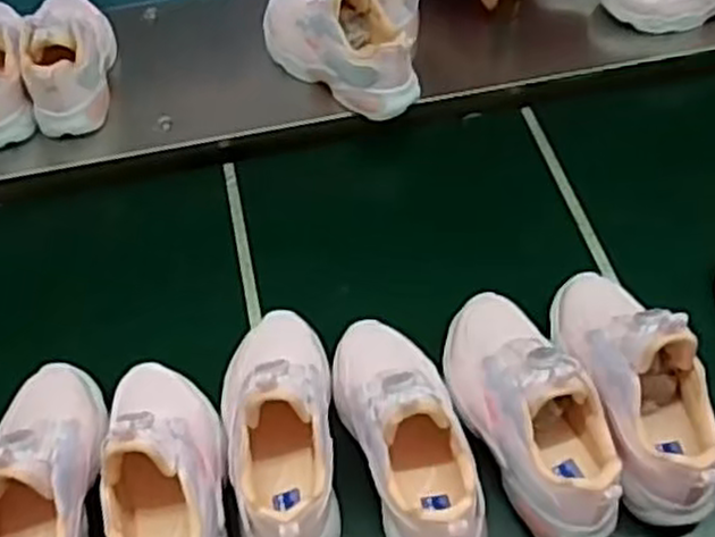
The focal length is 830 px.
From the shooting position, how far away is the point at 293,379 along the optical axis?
0.584 meters

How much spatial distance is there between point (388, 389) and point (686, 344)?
20.8 cm

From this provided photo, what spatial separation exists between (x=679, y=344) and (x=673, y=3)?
435mm

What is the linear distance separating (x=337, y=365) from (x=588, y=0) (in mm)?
531

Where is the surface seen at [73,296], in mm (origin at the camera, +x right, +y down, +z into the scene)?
(-276, 27, 802)

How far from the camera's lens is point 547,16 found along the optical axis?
3.164ft

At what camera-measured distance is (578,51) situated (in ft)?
3.165

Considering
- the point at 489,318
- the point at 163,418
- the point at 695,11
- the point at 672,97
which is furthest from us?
the point at 672,97

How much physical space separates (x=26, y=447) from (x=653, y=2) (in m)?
0.732

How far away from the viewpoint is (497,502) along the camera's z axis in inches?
24.94

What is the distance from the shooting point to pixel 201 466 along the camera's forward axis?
601 mm

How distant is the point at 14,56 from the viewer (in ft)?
2.552

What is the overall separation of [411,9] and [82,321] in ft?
1.514

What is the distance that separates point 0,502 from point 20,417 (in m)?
0.068

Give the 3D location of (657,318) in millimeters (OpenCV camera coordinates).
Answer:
(210, 35, 590)

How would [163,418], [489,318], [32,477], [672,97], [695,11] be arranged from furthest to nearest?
1. [672,97]
2. [695,11]
3. [489,318]
4. [163,418]
5. [32,477]

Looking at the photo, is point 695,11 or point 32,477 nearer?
point 32,477

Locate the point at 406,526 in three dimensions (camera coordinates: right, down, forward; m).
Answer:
(0.033, 0.171, 0.560)

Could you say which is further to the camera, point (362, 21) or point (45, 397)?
point (362, 21)

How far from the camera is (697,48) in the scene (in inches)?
36.53

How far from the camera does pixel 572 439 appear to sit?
2.036 ft

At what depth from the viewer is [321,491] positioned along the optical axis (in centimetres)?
57.3
